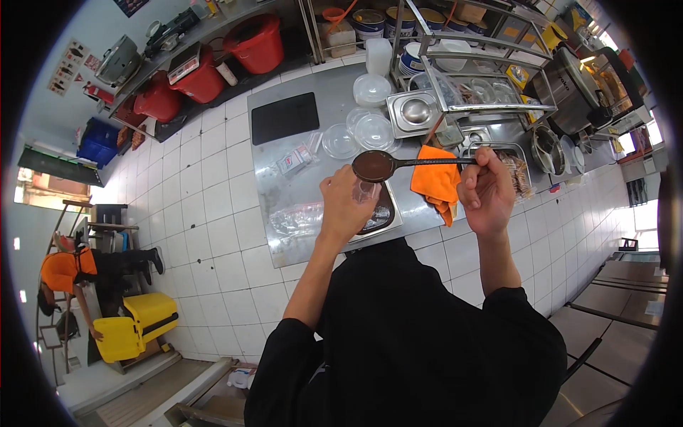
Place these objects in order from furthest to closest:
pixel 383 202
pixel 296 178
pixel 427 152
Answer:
pixel 296 178 > pixel 427 152 > pixel 383 202

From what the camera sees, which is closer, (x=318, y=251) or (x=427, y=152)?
(x=318, y=251)

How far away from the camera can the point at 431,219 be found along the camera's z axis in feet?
2.192

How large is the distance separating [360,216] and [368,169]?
115 millimetres

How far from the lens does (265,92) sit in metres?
0.770

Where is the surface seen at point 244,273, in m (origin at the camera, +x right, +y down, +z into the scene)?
(-0.765, 0.432, 1.573)

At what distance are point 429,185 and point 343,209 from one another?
0.417 meters

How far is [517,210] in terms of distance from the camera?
147.0cm

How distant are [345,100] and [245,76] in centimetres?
151.8

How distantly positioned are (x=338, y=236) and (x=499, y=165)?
0.857ft

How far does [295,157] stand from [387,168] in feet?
1.647

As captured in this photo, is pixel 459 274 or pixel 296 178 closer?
pixel 296 178

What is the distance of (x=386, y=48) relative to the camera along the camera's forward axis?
1.841 feet

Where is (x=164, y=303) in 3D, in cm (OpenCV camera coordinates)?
(-176.6, 85.1, 152.6)

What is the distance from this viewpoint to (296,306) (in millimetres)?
396

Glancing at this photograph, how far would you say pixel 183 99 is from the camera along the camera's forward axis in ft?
4.738

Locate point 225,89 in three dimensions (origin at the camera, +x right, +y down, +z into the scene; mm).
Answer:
(-1084, -1222, 1573)

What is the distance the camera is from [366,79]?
26.69 inches

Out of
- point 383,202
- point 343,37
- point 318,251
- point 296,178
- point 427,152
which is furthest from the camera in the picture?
point 343,37

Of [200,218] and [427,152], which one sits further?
[200,218]

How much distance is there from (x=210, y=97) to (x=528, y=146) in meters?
2.403

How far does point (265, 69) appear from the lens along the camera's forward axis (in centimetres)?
146.4

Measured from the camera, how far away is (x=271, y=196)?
2.312 feet
